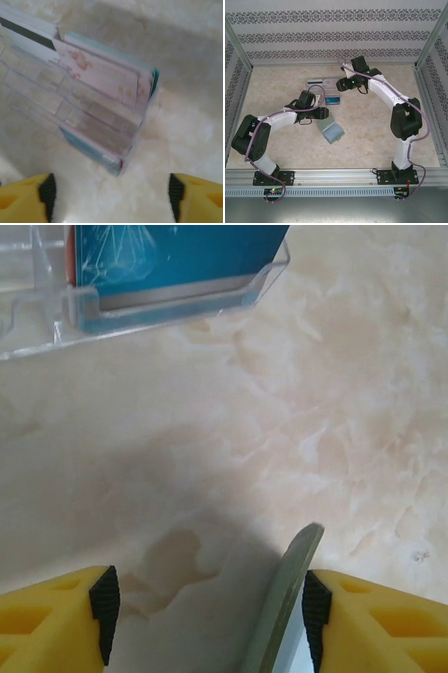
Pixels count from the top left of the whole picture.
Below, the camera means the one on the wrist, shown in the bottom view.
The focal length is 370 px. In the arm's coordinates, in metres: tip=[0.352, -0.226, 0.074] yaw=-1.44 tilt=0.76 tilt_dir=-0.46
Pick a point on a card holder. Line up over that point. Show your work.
Card holder: at (19, 318)
Spot straight below the gripper: (140, 558)
Gap right in the picture ≈ -0.050 m
Gap up in the picture ≈ 0.089 m
Picture right, in the arm's axes = (cos(yaw), sin(yaw)) = (cos(-1.44), sin(-1.44)) = (0.130, -0.991)
Picture up, in the arm's axes = (-sin(yaw), cos(yaw)) = (0.991, 0.130)
Move = gap right × picture right + gap up × picture up = -0.050 × (0.130, -0.991) + 0.089 × (0.991, 0.130) = (0.082, 0.061) m
Target = tip + move = (0.352, -0.226) + (0.082, 0.061) = (0.434, -0.165) m
Length of the move = √(0.082² + 0.061²) = 0.102 m
Lined up before moving (within 0.02 m)? 0.102 ≥ 0.02, so no
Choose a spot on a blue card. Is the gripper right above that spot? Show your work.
Blue card: at (177, 253)
Spot straight below the gripper: (140, 558)
Gap right in the picture ≈ -0.001 m
Gap up in the picture ≈ 0.110 m
Picture right, in the arm's axes = (cos(yaw), sin(yaw)) = (cos(-1.44), sin(-1.44)) = (0.130, -0.991)
Picture up, in the arm's axes = (-sin(yaw), cos(yaw)) = (0.991, 0.130)
Move = gap right × picture right + gap up × picture up = -0.001 × (0.130, -0.991) + 0.110 × (0.991, 0.130) = (0.109, 0.015) m
Target = tip + move = (0.352, -0.226) + (0.109, 0.015) = (0.461, -0.211) m
Length of the move = √(0.109² + 0.015²) = 0.110 m
Lined up (within 0.02 m)? 0.110 ≥ 0.02, so no
